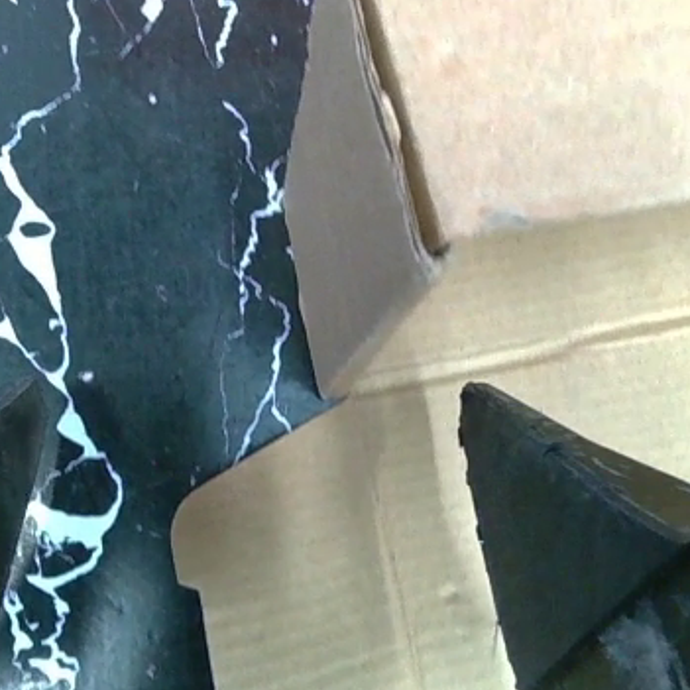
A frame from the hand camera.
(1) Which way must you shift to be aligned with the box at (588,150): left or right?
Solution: right
